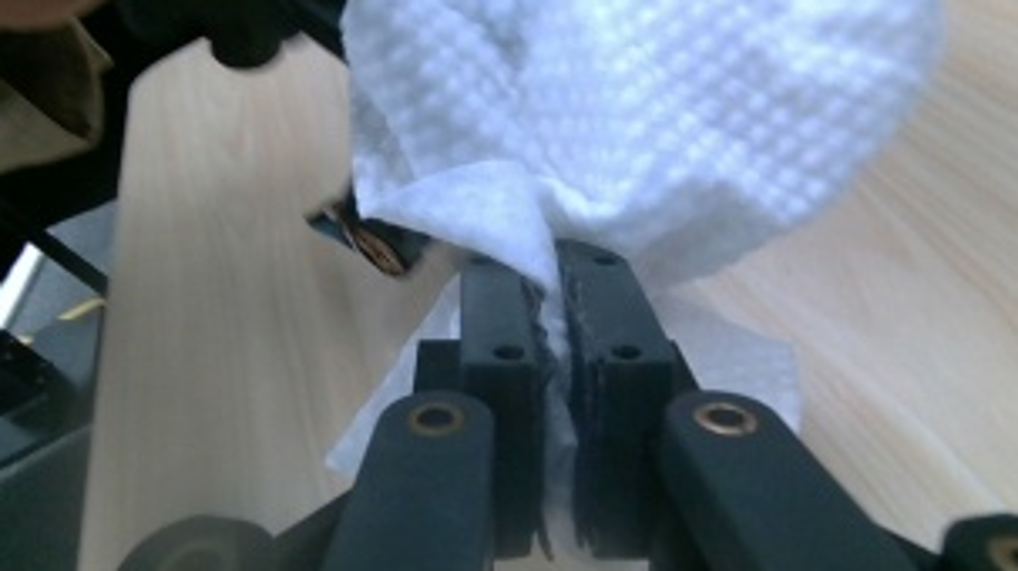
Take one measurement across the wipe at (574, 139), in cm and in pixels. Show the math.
Actual size ~ 7.8 cm
Opposite edges: (354, 139), (885, 139)
Apparent size = 885 - 354 = 531 px
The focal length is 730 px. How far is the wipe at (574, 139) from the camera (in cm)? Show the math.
Distance from the camera = focal length * actual size / apparent size = 730 * 7.8 / 531 = 10.7 cm
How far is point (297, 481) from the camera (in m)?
0.22
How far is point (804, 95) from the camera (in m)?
0.10
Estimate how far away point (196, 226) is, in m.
0.34
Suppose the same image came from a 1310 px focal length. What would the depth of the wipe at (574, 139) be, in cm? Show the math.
Distance from the camera = focal length * actual size / apparent size = 1310 * 7.8 / 531 = 19.2 cm
